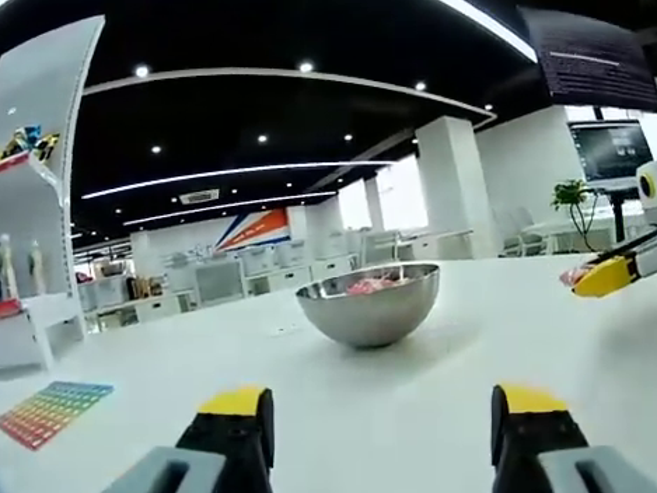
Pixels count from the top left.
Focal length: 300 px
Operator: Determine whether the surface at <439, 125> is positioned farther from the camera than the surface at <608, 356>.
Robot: yes
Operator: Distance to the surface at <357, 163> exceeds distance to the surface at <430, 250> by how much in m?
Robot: 2.63 meters
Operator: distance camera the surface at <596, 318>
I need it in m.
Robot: 0.24 meters
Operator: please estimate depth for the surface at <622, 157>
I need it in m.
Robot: 0.57 meters
